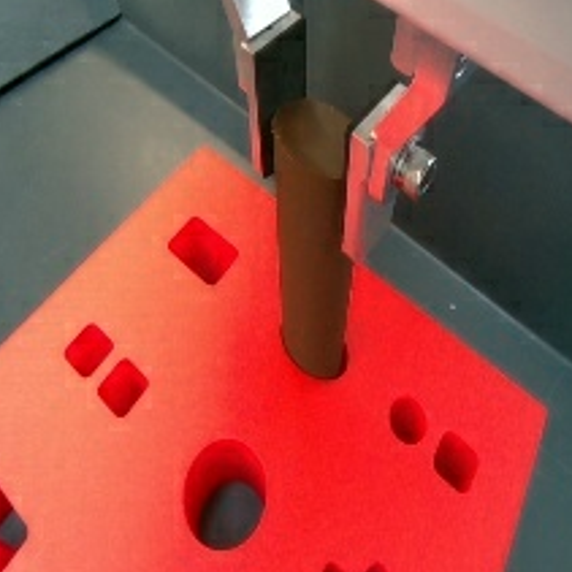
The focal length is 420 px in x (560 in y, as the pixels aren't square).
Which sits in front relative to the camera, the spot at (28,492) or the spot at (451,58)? the spot at (451,58)
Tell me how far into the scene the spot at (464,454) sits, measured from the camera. about 19.8 centimeters
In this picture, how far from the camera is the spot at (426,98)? about 10.1 centimeters
